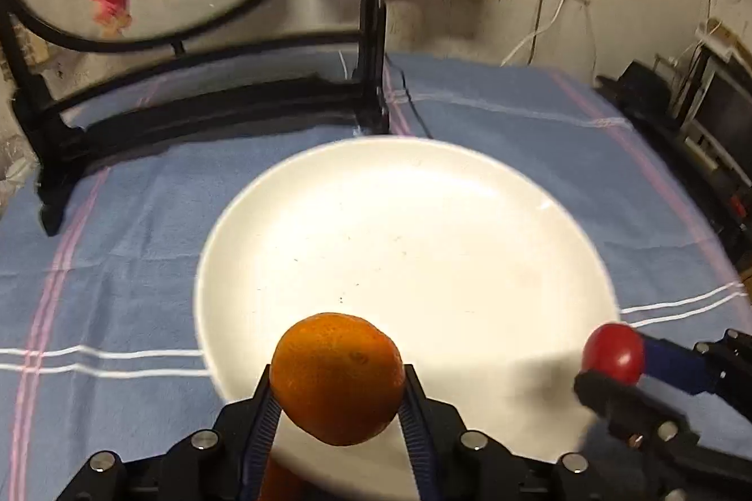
Query: Before I do anything, I need to know how wide the orange at (338, 377) is. In mm, please. Roughly is fine.
Result: 41
Query: Ranking the white plate at (426, 240) and the orange at (338, 377) by distance from the camera, which comes out farther?
Result: white plate
